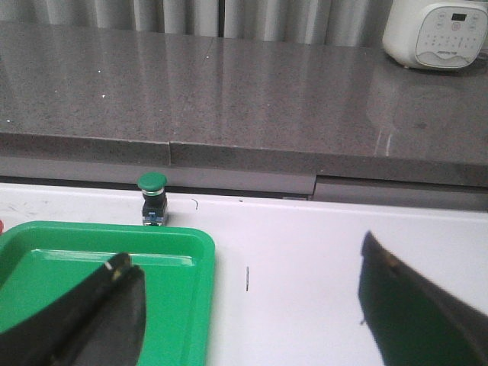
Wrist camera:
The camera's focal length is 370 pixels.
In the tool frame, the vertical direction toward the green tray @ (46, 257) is down.
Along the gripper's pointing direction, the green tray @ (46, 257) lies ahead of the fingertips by 309 millimeters.
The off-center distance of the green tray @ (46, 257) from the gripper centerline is 250 millimeters to the left.
